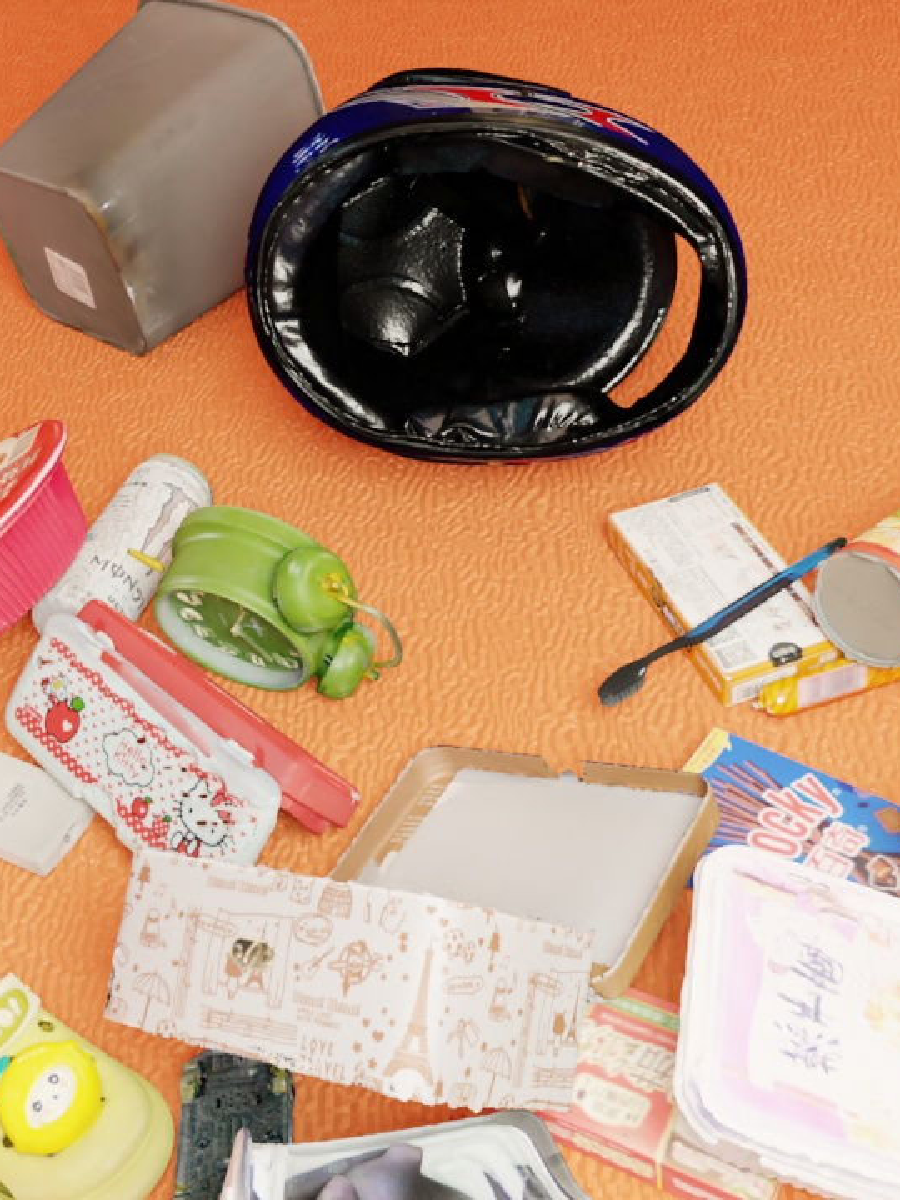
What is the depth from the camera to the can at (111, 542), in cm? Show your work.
Edges: (160, 453), (37, 631)
Actual span across the view ~ 13.8 cm
Span in the image = sqrt((160 - 37)**2 + (631 - 453)**2) = 216 px
Focal length ~ 1530 px
Distance from the camera = focal length * actual span / span in the image = 1530 * 13.8 / 216 = 97.8 cm
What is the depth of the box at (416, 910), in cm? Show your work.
Edges: (125, 890), (653, 945)
Actual span across the view ~ 24.3 cm
Span in the image = sqrt((653 - 125)**2 + (945 - 890)**2) = 531 px
Distance from the camera = focal length * actual span / span in the image = 1530 * 24.3 / 531 = 70.0 cm
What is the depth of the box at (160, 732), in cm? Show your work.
Edges: (50, 618), (328, 829)
Actual span across the view ~ 19.3 cm
Span in the image = sqrt((328 - 50)**2 + (829 - 618)**2) = 349 px
Distance from the camera = focal length * actual span / span in the image = 1530 * 19.3 / 349 = 84.6 cm
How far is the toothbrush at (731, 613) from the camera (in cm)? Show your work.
Edges: (599, 698), (841, 538)
Actual span across the view ~ 16.2 cm
Span in the image = sqrt((841 - 599)**2 + (698 - 538)**2) = 290 px
Distance from the camera = focal length * actual span / span in the image = 1530 * 16.2 / 290 = 85.5 cm
